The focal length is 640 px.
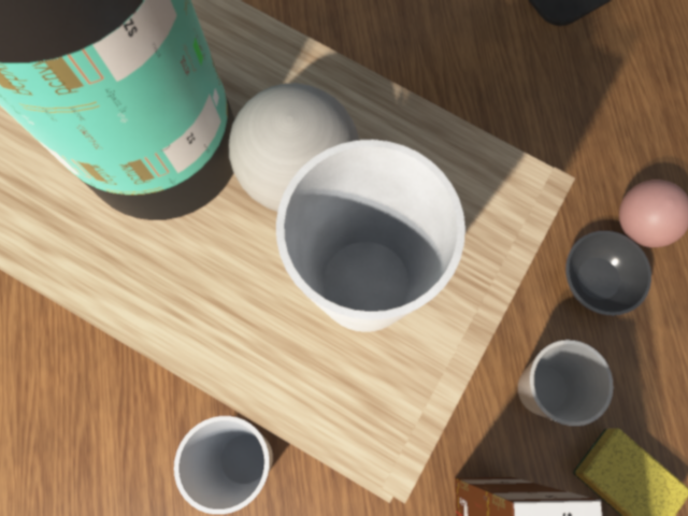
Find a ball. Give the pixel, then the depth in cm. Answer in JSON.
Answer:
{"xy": [284, 137], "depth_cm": 30.1}

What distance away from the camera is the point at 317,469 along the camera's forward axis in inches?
23.76

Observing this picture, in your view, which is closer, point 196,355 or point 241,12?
point 196,355

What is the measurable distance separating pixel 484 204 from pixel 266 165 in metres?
0.13

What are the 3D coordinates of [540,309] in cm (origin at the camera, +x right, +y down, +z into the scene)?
(19.9, 5.2, 64.1)

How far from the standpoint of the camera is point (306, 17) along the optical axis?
2.404 feet

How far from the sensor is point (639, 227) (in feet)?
2.01

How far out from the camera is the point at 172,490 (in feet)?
1.97

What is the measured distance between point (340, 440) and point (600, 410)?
11.89 inches

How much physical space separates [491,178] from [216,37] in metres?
0.18

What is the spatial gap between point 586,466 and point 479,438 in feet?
0.33

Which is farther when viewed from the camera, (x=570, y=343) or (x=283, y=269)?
(x=570, y=343)

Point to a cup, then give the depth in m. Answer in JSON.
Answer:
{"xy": [221, 464], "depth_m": 0.602}

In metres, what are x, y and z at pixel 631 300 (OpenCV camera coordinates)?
(0.287, 0.042, 0.623)

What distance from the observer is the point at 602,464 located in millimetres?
570

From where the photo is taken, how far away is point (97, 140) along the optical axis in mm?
265

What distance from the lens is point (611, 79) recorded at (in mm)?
709

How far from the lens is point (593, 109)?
70.0cm

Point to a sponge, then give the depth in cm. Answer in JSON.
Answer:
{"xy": [630, 477], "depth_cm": 56.6}

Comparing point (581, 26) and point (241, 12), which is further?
point (581, 26)
